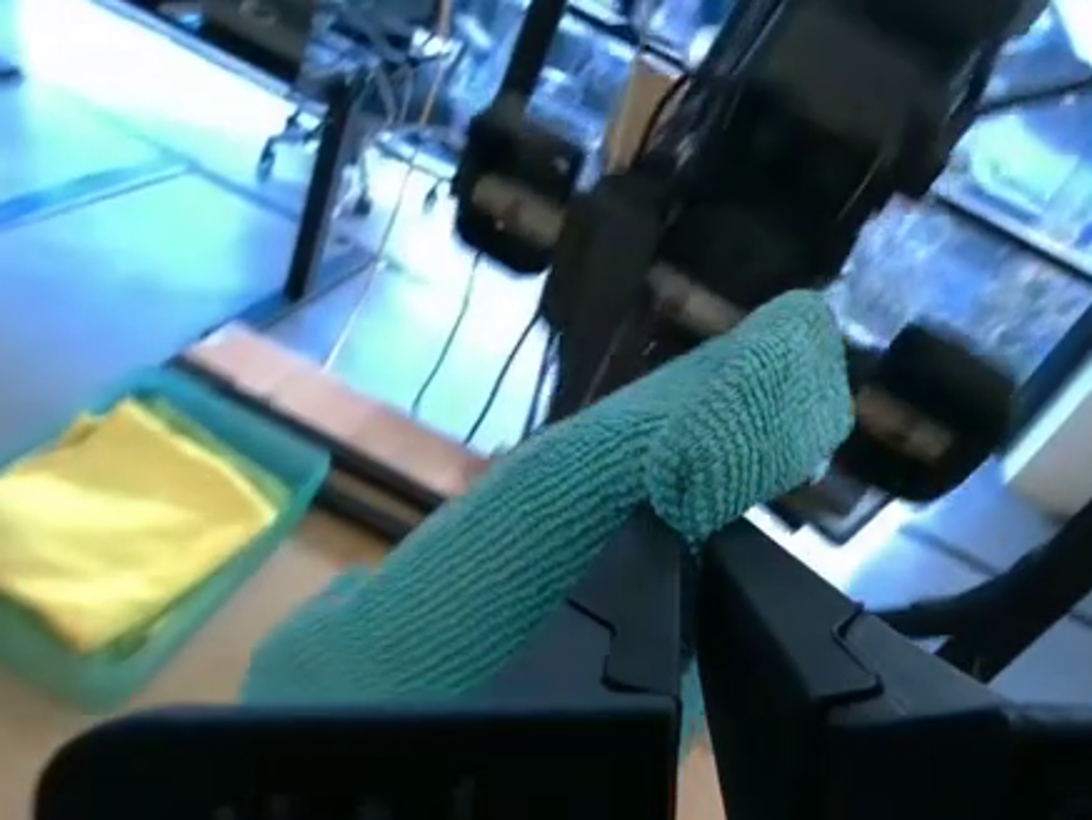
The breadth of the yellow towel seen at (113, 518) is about 15.5 centimetres.
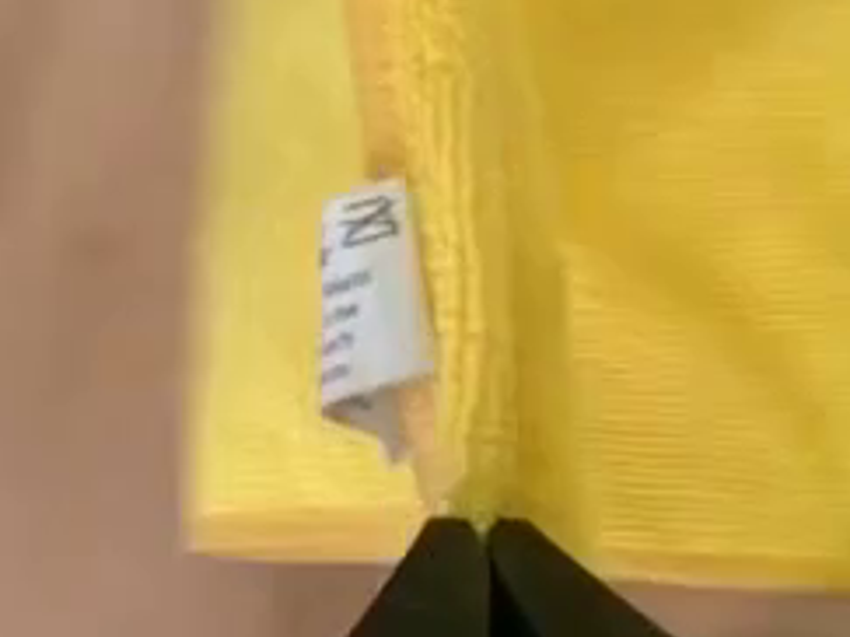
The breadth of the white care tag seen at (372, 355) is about 1.2 centimetres.
